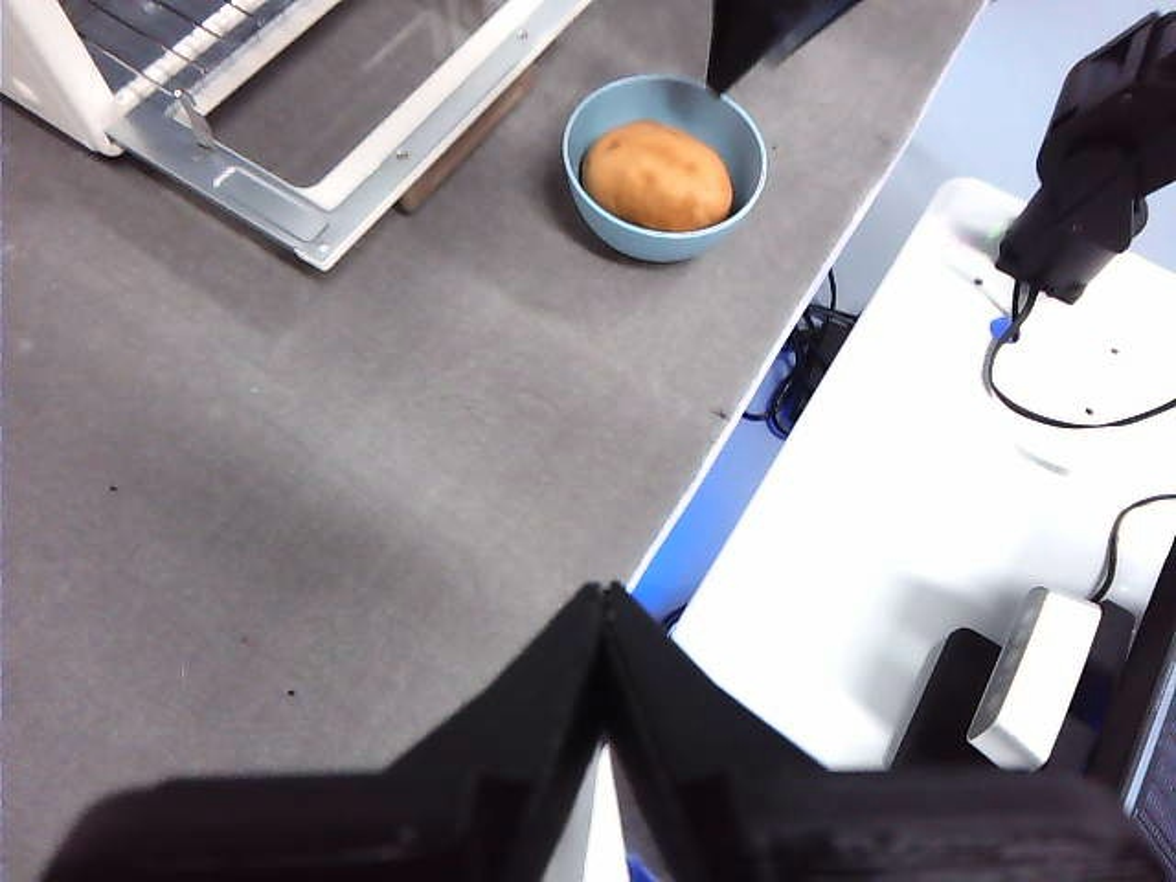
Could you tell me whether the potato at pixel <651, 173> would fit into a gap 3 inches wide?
yes
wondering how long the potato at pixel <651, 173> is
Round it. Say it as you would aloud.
four inches
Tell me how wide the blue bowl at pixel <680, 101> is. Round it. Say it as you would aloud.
five inches
